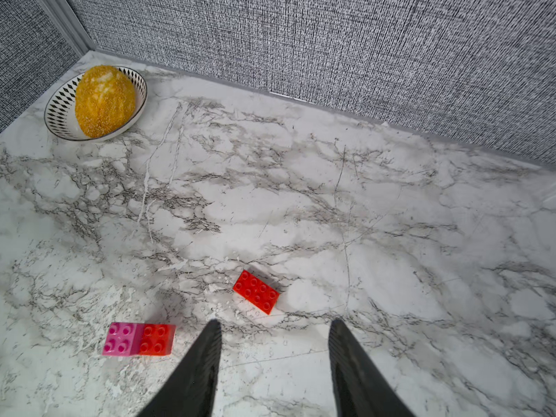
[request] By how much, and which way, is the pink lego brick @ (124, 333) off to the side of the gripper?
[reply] 17.5 centimetres to the left
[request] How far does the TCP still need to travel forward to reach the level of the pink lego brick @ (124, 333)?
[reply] about 11.3 centimetres
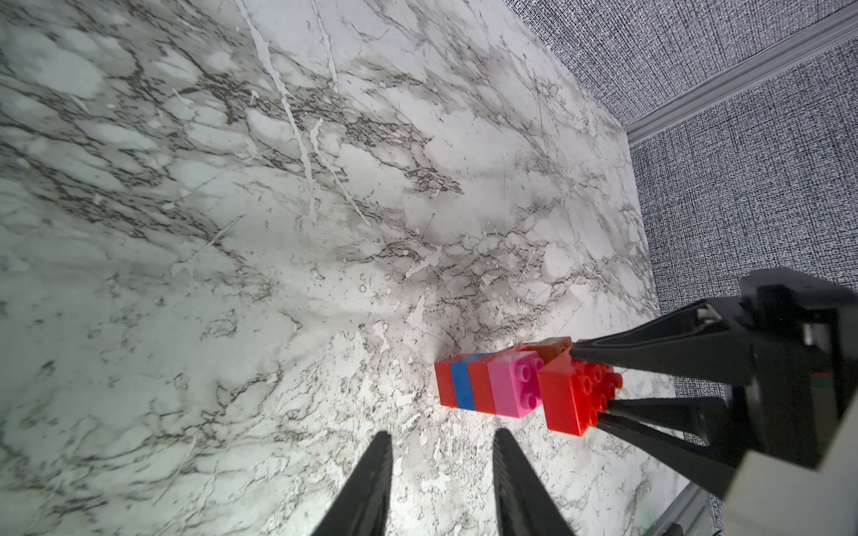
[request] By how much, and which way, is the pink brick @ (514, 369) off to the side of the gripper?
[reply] 4.5 centimetres to the right
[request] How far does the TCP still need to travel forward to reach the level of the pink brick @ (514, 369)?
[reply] about 7.3 centimetres
